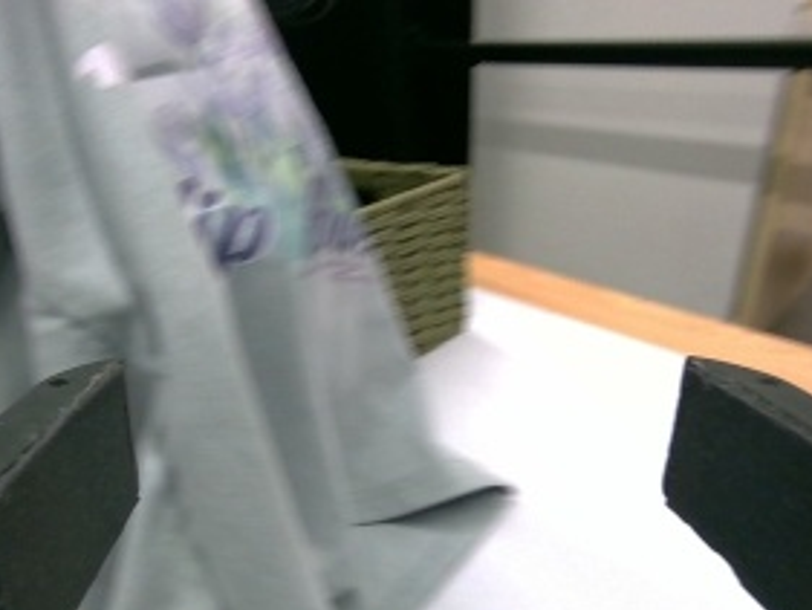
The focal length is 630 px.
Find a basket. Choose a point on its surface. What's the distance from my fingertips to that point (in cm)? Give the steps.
Where the fingertips would meet: pixel (395, 383), depth: about 11.2 cm
Basket: pixel (411, 195), depth: about 38.4 cm
Ahead = object depth - fingertip depth = 38.4 - 11.2 = 27.2 cm
Right of the fingertips: about 3.2 cm
Down from the fingertips: about -9.9 cm
Total distance = sqrt(ahead^2 + right^2 + down^2) = sqrt(27.2^2 + 3.2^2 + (-9.9)^2) = 29.1 cm
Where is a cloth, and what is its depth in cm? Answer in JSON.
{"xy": [169, 255], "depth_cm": 17.8}
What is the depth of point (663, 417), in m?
0.358
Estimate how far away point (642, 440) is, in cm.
34.3
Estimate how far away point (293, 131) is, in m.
0.243
